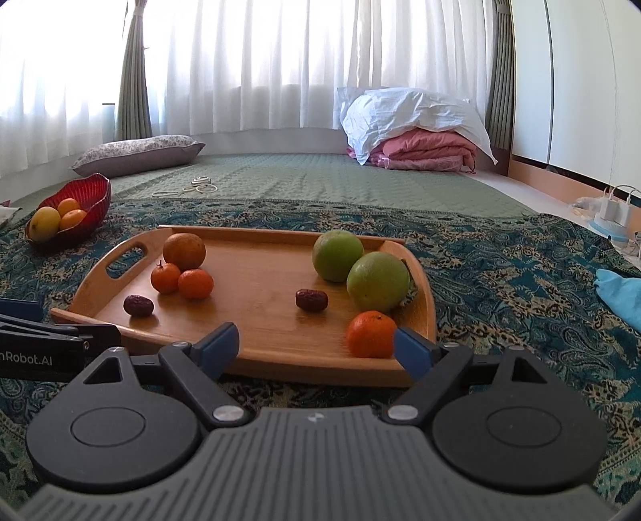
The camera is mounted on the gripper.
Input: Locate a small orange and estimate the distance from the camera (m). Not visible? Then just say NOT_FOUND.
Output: (371, 334), 0.211 meters
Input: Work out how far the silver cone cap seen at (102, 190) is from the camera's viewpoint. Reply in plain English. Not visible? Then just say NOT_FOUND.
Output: NOT_FOUND
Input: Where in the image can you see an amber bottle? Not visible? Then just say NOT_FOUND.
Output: NOT_FOUND
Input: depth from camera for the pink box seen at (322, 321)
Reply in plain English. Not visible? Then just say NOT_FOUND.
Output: NOT_FOUND
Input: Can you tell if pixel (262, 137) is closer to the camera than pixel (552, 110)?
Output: No.
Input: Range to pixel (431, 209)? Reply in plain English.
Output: Close to 0.679 meters.
